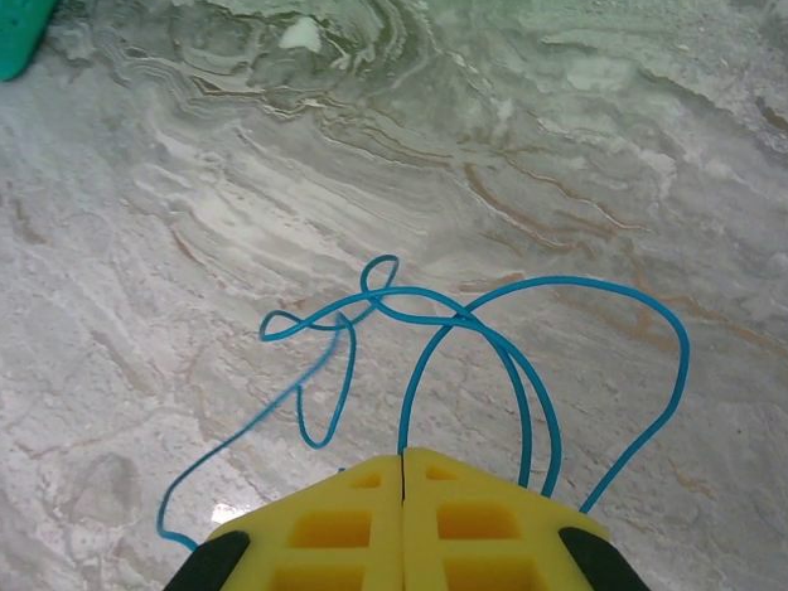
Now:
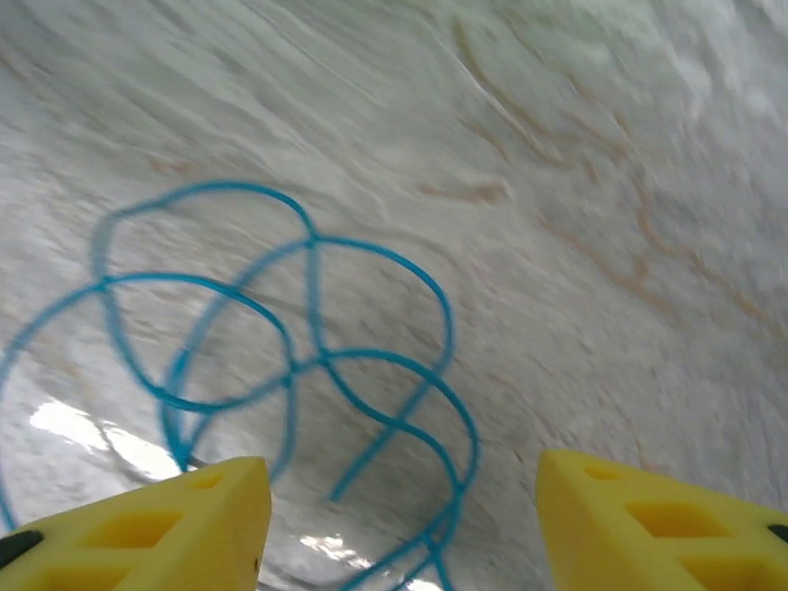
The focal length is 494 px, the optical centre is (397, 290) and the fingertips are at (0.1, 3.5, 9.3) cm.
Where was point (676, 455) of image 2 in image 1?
[709, 469]
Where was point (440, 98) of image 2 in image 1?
[464, 221]
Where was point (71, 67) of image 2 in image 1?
[227, 252]
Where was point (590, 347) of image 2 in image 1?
[613, 386]
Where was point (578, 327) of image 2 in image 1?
[600, 372]
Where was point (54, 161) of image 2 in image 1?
[223, 313]
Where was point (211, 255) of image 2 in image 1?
[325, 359]
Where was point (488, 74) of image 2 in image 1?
[496, 197]
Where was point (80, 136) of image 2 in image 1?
[236, 294]
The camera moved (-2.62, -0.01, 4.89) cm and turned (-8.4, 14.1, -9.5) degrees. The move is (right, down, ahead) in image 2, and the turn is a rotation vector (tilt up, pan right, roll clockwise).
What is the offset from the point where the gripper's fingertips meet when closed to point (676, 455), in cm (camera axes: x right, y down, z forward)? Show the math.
Match in image 1: (709, 469)
Lens distortion: small
Corrected for the turn = (709, 469) rotated by (8.4, -14.1, 9.5) degrees = (528, 409)
Parallax in x = 528 - 676 = -148 px
Pixels from centre = 528 - 397 = 131 px
Depth = (focal length · move right - pixels from centre · move ahead) / parallax = (494 · (-2.62) - 131 · 4.89) / (-148) = (-1294.28 - 640.59) / (-148) = -1934.87 / (-148) = 13.1 cm
Right of the camera = (x - centre x) · depth / focal length = (676 - 397) · 13.1 / 494 = 7.4 cm
Down from the camera = (y - centre y) · depth / focal length = (455 - 290) · 13.1 / 494 = 4.4 cm
Offset = (right, down, depth) - fingertips = (7.4, 4.4, 13.1) - (0.1, 3.5, 9.3) = (7.3, 0.9, 3.8) cm
If I closed now, would that point be between the fingertips? no
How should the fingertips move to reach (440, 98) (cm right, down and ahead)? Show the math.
Match in image 1: (464, 221)
Lens distortion: small
Corrected for the turn = (464, 221) rotated by (8.4, -14.1, 9.5) degrees = (359, 148)
Parallax in x = 359 - 440 = -81 px
Pixels from centre = 359 - 397 = -38 px
Depth = (focal length · move right - pixels from centre · move ahead) / parallax = (494 · (-2.62) - (-38) · 4.89) / (-81) = (-1294.28 - (-185.82)) / (-81) = -1108.46 / (-81) = 13.7 cm
Right of the camera = (x - centre x) · depth / focal length = (440 - 397) · 13.7 / 494 = 1.2 cm
Down from the camera = (y - centre y) · depth / focal length = (98 - 290) · 13.7 / 494 = -5.3 cm
Offset = (right, down, depth) - fingertips = (1.2, -5.3, 13.7) - (0.1, 3.5, 9.3) = (1.1, -8.8, 4.4) cm
If I closed now, would that point be between the fingertips? no
